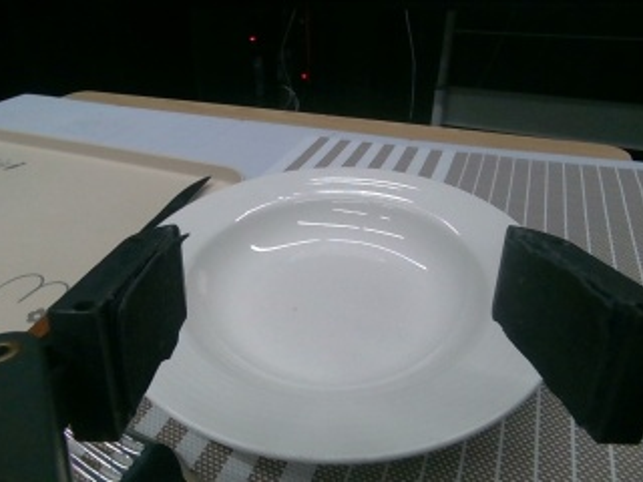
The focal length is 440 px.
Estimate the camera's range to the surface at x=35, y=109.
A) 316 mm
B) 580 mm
B
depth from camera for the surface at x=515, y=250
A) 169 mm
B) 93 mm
B
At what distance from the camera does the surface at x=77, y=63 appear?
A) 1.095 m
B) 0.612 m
A
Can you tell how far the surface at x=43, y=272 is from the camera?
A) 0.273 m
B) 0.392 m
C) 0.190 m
A
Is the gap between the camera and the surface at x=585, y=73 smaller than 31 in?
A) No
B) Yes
A
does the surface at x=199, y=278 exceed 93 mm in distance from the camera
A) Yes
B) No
A
